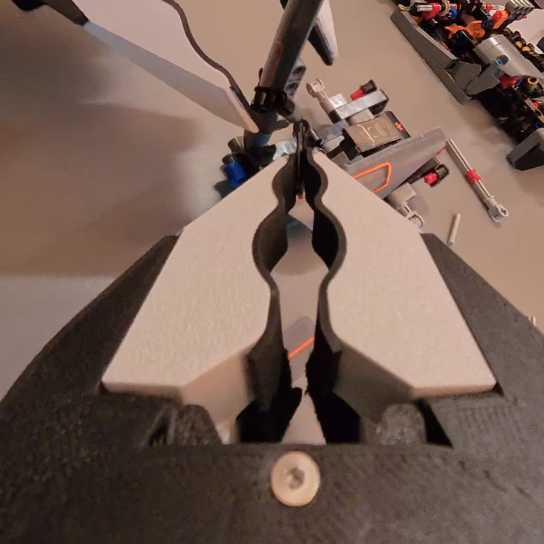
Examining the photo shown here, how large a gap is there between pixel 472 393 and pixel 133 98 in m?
0.20

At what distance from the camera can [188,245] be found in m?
0.09

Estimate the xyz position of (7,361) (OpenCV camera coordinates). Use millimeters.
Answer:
(-84, 26, 144)

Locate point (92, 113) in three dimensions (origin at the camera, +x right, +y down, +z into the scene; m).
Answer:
(-0.084, -0.075, 0.186)

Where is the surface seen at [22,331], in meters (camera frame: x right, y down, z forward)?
(-0.082, 0.018, 0.148)

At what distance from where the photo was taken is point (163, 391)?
69 mm

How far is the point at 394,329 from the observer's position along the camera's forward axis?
0.245 feet

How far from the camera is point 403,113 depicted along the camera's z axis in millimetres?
262

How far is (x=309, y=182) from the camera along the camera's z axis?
12.2 centimetres

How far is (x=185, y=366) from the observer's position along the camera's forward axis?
7.1 cm

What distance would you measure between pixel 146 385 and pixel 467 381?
5.0 centimetres

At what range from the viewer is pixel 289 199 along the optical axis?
0.13 meters

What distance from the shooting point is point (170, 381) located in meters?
0.07

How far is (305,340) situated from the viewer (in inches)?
6.91

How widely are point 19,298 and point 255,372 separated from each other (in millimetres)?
113
